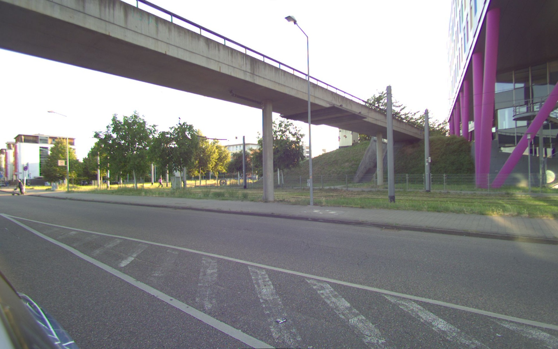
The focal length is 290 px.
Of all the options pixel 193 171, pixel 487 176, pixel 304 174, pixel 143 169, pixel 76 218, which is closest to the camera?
pixel 76 218

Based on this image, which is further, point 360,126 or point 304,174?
point 304,174

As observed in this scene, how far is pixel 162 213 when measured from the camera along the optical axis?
513 inches

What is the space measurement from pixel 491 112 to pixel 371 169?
19927 millimetres

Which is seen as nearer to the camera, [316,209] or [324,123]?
[316,209]

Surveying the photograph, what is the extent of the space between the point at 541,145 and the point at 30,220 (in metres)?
41.2

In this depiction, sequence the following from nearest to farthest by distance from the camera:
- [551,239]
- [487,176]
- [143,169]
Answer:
[551,239] → [487,176] → [143,169]

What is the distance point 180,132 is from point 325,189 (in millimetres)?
13969

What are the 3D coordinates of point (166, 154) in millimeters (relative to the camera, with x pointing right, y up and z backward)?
(-8613, 1453, -23047)

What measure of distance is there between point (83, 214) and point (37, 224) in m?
3.14

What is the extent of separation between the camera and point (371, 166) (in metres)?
42.2

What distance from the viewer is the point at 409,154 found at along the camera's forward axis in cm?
3672

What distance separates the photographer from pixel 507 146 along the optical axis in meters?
30.3

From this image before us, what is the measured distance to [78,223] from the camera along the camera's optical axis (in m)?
10.1

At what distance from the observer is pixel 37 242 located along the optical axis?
22.1ft

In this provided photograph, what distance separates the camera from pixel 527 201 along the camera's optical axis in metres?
15.8

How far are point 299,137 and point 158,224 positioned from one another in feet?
89.4

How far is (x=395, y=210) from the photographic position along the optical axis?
11753 mm

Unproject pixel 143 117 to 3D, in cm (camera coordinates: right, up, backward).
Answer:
(-1328, 546, -2924)

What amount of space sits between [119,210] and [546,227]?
653 inches

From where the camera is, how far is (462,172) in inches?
1183

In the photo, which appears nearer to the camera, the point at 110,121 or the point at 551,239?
the point at 551,239

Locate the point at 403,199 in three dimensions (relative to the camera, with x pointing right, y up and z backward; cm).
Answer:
(839, -162, -1885)
